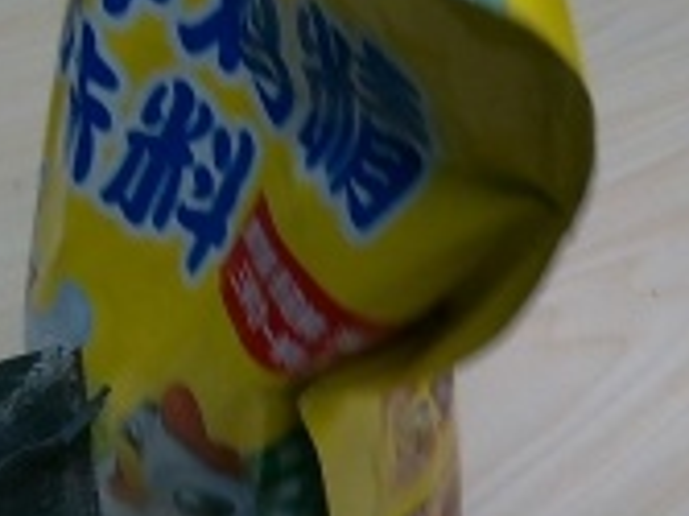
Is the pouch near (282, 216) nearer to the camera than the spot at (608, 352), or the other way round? the pouch near (282, 216)
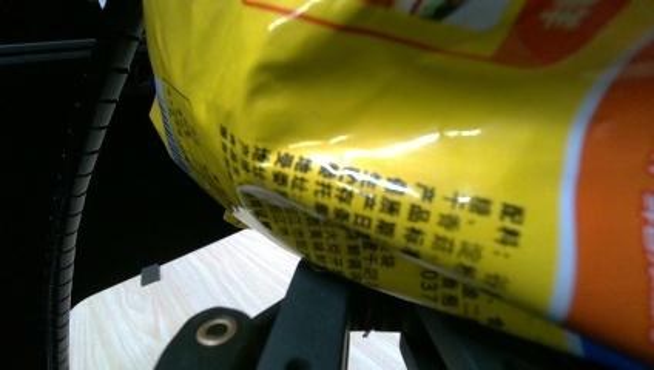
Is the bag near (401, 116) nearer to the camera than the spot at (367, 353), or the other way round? the bag near (401, 116)
